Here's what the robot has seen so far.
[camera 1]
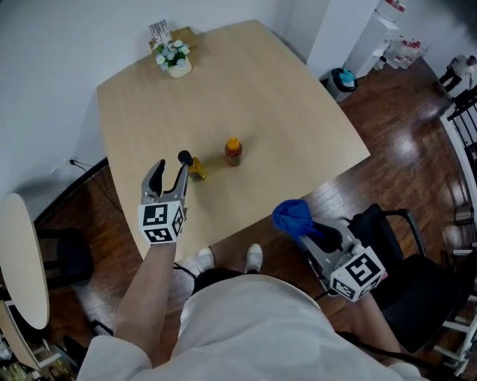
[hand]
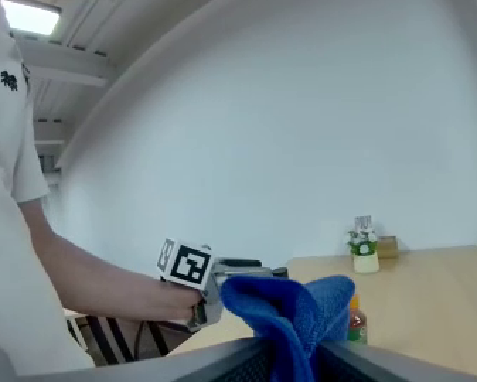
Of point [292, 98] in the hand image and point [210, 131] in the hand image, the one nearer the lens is point [292, 98] in the hand image.
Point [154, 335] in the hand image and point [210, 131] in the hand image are 159.9 cm apart.
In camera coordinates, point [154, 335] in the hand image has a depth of 148.4 cm.
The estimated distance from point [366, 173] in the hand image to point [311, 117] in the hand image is 41.4 cm.
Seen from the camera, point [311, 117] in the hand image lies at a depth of 110.5 cm.
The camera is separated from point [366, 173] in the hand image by 94.3 cm.
